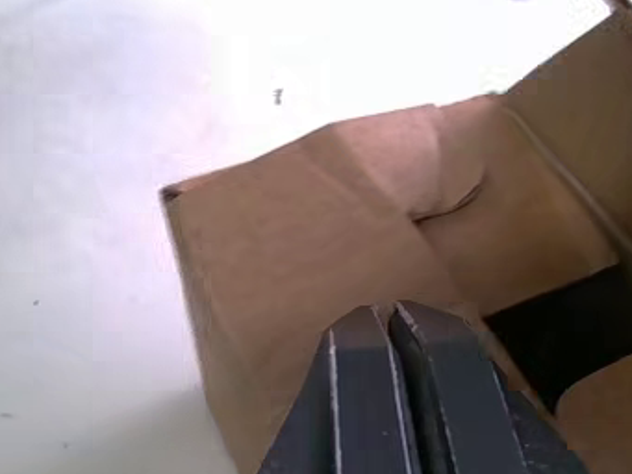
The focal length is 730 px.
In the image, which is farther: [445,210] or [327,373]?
[445,210]

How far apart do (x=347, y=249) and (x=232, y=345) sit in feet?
0.077

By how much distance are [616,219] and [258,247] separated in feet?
0.187

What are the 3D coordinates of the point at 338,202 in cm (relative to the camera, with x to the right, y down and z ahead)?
(0.4, -0.5, 11.7)

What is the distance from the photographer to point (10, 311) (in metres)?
0.172

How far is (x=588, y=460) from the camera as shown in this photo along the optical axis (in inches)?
3.40

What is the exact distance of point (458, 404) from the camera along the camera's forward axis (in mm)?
70

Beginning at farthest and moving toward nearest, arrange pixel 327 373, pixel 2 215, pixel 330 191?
pixel 2 215
pixel 330 191
pixel 327 373

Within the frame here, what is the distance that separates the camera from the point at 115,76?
0.223m

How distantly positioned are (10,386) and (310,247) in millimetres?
86

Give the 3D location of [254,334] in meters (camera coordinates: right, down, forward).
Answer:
(-0.009, 0.014, 0.104)

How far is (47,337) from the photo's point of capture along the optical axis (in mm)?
167

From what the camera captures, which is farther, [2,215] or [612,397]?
[2,215]

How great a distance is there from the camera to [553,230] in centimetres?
11.8

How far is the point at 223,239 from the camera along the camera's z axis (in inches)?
4.49

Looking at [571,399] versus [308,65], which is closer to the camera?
[571,399]

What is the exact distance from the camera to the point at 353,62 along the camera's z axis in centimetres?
22.1

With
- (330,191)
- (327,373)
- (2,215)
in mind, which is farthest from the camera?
(2,215)

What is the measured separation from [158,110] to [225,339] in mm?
123

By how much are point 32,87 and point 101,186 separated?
0.159 feet

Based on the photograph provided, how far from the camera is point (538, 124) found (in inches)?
5.09

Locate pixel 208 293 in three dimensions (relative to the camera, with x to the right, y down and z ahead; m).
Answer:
(-0.016, 0.009, 0.108)
